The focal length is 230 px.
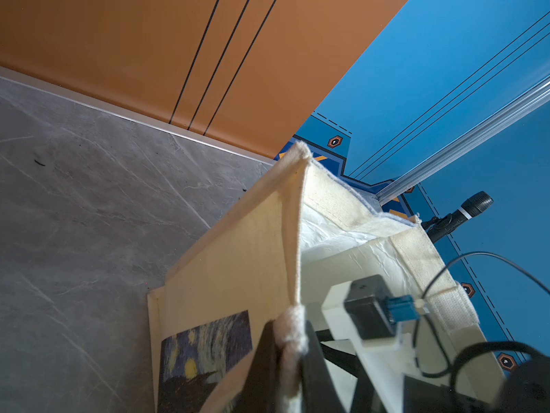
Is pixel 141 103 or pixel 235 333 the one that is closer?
pixel 235 333

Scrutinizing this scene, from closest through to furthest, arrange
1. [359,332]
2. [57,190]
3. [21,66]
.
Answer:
[359,332]
[57,190]
[21,66]

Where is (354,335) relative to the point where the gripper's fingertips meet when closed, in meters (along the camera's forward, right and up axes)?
(0.072, 0.052, -0.040)

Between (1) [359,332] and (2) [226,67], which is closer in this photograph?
(1) [359,332]

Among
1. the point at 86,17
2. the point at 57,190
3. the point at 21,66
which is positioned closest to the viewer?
the point at 57,190

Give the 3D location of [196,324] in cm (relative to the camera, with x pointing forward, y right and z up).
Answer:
(19.1, -6.3, -8.8)

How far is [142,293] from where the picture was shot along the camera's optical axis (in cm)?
30.7

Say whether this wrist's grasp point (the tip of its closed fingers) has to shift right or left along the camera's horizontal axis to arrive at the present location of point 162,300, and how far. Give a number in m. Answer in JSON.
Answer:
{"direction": "left", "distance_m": 0.142}

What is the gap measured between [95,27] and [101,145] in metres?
0.16

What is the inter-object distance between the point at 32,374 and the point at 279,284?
276mm

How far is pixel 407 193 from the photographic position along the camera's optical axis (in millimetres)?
966

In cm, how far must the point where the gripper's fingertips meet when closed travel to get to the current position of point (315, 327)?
17.4

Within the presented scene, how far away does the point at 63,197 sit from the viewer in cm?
31.0

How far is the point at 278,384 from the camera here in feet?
0.24

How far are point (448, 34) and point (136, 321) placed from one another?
75.3 cm

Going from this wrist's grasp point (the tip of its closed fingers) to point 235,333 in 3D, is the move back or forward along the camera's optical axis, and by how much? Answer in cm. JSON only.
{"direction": "forward", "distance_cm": 4.2}

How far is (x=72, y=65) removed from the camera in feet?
1.26

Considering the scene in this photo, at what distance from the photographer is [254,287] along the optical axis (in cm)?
12.8

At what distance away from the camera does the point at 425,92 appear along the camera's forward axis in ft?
1.95

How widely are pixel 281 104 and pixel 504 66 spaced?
2.034 feet

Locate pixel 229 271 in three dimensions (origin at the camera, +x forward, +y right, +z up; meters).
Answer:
(0.157, -0.030, -0.040)

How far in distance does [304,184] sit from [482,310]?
3.256 feet

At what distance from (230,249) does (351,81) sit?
0.52 m

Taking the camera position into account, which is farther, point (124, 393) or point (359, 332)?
point (124, 393)

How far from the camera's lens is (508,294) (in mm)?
694

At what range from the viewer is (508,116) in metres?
0.70

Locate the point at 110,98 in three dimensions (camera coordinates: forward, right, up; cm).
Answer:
(43.4, -29.5, 18.2)
